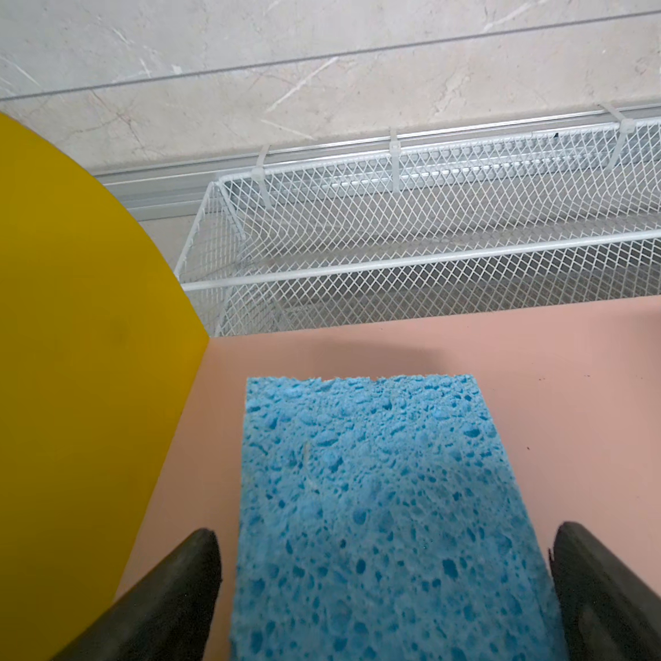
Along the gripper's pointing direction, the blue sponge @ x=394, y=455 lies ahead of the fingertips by 1.6 cm.
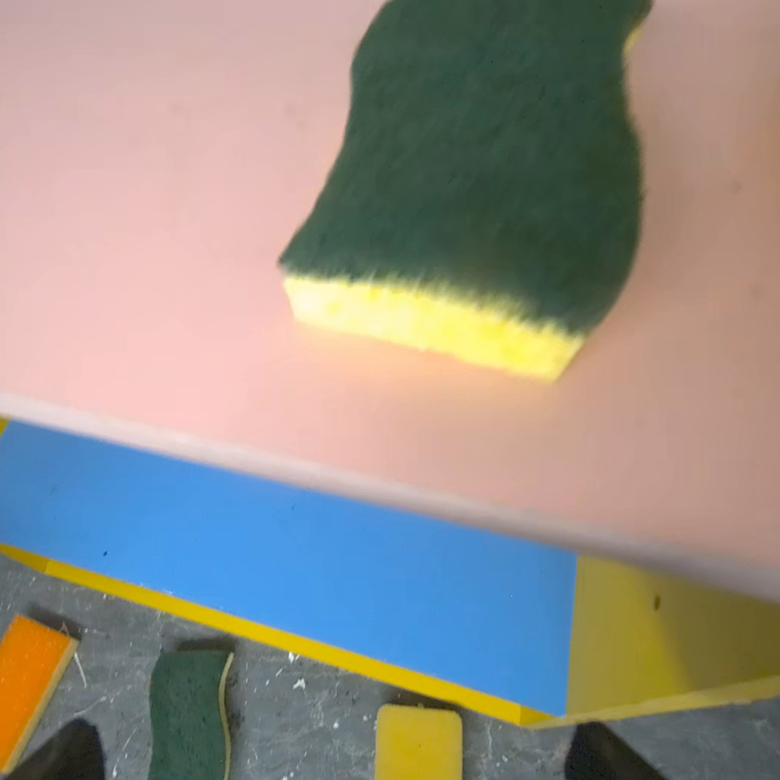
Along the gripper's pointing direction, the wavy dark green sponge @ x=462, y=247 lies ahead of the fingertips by 4.5 cm.
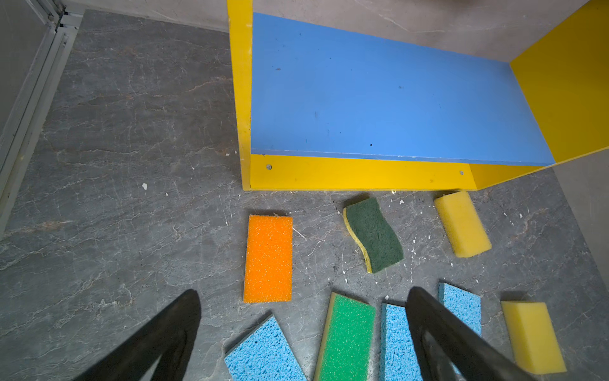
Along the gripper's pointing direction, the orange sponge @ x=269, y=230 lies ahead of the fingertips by 20.1 cm.
